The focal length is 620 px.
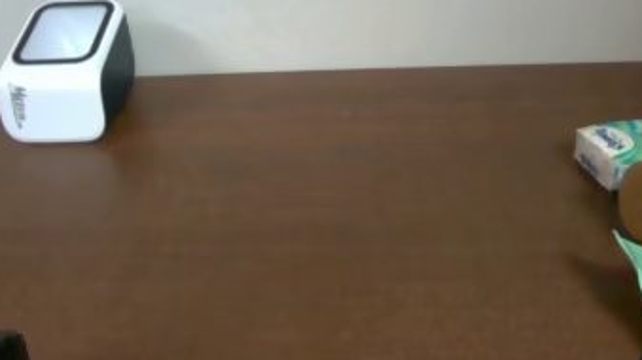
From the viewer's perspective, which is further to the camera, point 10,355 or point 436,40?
point 436,40

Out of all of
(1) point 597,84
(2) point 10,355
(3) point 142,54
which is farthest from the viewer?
(3) point 142,54

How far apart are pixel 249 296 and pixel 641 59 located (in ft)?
1.57

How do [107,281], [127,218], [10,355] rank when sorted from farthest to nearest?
[127,218] > [107,281] > [10,355]

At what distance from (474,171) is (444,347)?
17.0 cm

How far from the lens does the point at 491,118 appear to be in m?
0.52

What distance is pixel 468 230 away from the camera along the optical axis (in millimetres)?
393

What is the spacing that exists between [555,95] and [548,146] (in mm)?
98

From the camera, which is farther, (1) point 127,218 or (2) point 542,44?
(2) point 542,44

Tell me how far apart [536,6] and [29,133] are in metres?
0.48

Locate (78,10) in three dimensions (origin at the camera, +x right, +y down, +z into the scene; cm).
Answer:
(-22.2, -15.6, 55.6)

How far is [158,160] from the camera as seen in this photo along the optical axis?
0.49 m

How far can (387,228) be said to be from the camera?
1.312ft

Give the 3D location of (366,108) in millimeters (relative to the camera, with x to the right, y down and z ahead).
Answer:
(41, -64, 548)

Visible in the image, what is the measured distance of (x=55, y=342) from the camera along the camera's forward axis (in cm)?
33.5

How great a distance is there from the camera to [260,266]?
1.236ft

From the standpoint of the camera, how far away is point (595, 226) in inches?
15.33

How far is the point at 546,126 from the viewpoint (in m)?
0.50

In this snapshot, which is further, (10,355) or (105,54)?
(105,54)

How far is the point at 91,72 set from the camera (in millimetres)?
497

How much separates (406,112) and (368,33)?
11.4 cm

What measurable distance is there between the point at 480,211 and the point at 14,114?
0.38m

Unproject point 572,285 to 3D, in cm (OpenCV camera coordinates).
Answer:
(14.2, 5.9, 34.7)
